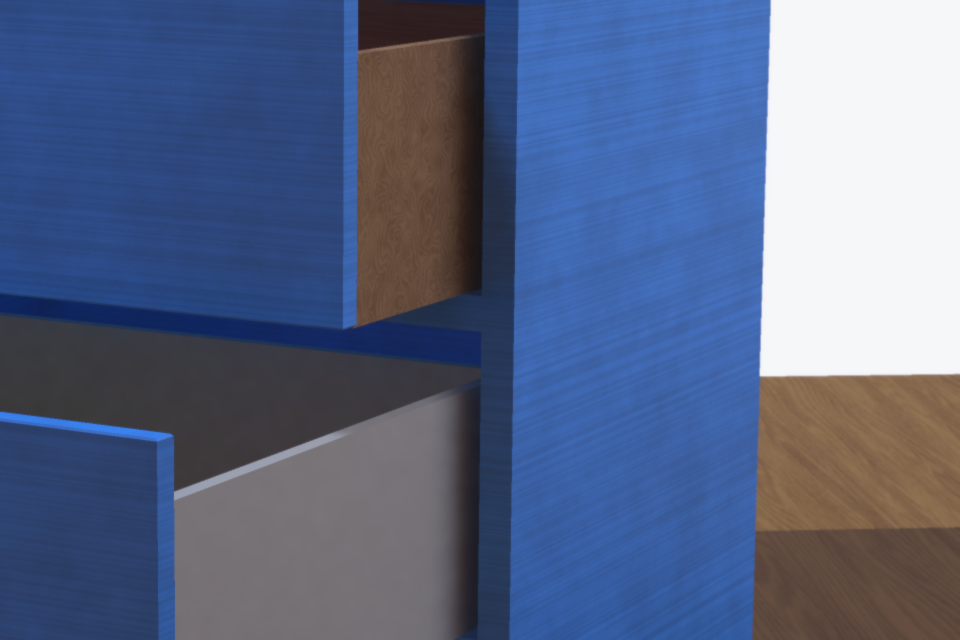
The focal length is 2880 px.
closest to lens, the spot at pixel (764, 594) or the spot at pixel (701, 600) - the spot at pixel (701, 600)
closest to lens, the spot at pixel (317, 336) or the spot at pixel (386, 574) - the spot at pixel (386, 574)
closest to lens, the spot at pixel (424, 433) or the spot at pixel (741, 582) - the spot at pixel (424, 433)
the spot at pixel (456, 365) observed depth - 1.43 metres
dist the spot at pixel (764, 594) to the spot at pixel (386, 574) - 0.88 metres
